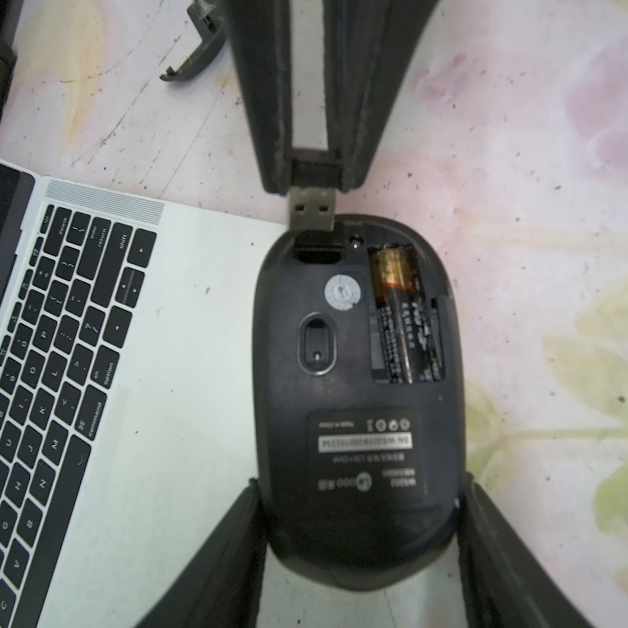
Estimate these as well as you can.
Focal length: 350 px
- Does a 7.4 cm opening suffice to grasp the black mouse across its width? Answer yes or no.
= Yes.
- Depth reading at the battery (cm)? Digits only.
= 9.3
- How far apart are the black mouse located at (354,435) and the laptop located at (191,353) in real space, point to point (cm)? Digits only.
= 9.8
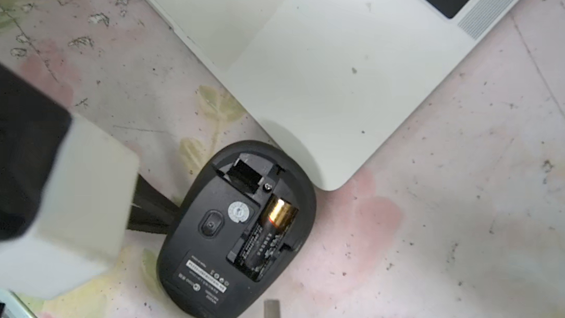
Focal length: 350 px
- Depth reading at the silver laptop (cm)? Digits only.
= 17.7
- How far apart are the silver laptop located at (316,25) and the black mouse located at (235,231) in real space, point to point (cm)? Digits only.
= 10.4
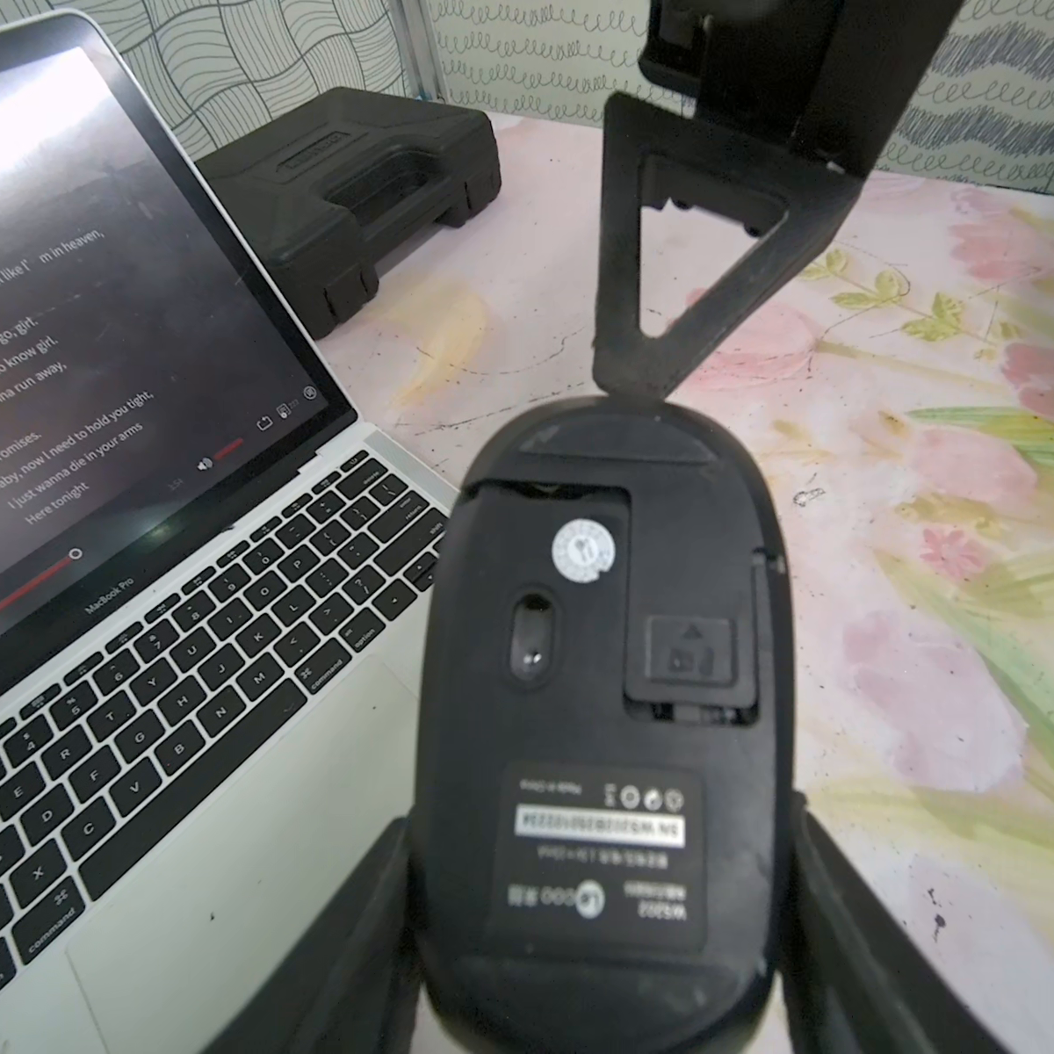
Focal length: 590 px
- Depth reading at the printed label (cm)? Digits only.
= 8.0
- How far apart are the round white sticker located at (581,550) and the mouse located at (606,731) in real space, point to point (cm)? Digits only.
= 2.6
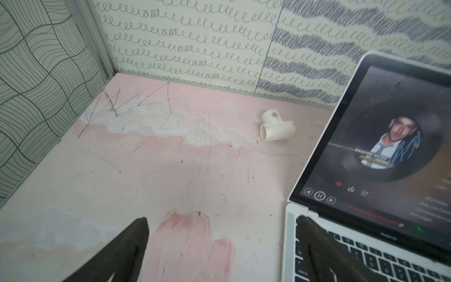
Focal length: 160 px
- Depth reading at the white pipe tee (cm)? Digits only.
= 30.4
